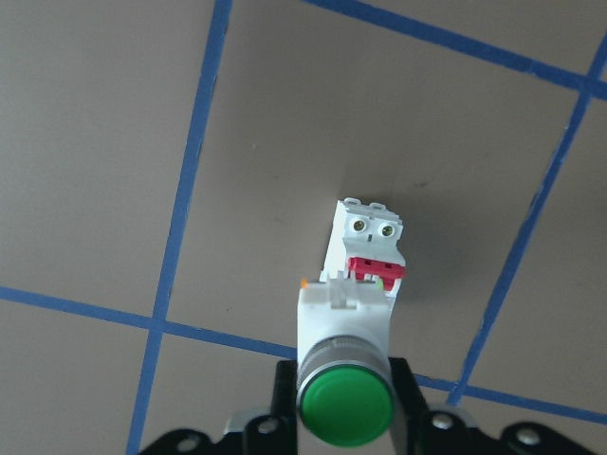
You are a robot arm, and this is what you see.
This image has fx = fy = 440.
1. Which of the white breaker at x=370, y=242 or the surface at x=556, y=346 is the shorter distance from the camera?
Should be the white breaker at x=370, y=242.
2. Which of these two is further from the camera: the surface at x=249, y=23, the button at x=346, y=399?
The surface at x=249, y=23 is more distant.
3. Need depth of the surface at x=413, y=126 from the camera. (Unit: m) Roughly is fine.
Its depth is about 0.29m.
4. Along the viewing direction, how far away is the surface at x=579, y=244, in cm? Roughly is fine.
Around 32cm.
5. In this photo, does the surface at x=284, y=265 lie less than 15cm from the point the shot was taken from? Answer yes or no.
no
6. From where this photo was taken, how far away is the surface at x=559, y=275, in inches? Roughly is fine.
The camera is 13in from the surface at x=559, y=275.
